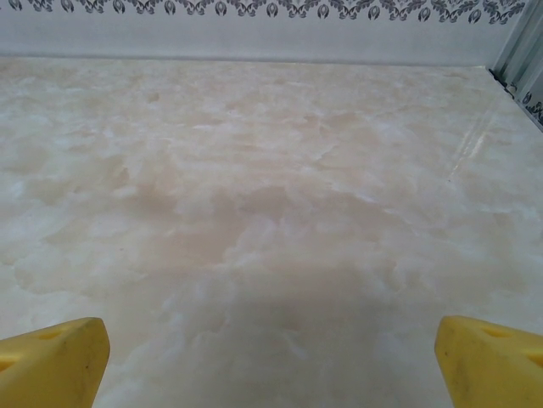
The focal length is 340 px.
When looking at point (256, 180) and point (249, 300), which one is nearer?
point (249, 300)

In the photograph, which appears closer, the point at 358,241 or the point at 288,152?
the point at 358,241

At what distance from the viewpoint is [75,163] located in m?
0.27

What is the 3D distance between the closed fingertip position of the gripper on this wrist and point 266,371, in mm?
84

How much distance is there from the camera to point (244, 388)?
0.521 feet

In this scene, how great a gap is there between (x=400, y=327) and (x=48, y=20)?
0.48 meters

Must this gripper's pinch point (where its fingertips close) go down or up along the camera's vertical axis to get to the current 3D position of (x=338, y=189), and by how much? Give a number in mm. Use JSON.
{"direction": "up", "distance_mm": 49}

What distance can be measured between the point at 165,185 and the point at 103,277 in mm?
81

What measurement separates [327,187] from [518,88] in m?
0.30

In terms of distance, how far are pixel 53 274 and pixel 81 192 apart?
6.9 cm

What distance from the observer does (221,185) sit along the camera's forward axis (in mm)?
251

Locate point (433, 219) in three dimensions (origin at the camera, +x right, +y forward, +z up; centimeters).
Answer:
(11.4, 23.4, -0.8)

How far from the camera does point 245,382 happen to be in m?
0.16

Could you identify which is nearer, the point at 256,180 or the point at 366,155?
the point at 256,180

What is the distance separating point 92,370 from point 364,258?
16.3 cm

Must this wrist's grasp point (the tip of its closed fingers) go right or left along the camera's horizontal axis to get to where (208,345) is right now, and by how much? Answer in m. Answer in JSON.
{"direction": "left", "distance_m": 0.033}

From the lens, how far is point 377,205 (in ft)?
0.79

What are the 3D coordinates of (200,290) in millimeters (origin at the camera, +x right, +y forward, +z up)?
(-41, 193, -48)

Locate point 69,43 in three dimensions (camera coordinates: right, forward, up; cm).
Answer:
(-24.8, 40.4, 20.0)

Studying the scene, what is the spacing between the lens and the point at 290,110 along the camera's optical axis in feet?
1.06

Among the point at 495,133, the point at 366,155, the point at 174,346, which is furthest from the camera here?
the point at 495,133

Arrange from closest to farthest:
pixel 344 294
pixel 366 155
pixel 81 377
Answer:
pixel 81 377
pixel 344 294
pixel 366 155

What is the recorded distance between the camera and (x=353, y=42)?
40.8cm

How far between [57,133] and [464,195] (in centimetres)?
34.2

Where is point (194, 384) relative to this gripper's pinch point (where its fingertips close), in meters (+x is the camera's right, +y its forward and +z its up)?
(-0.038, 0.066, -0.050)

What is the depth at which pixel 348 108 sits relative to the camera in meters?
0.33

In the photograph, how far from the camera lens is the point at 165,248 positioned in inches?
8.34
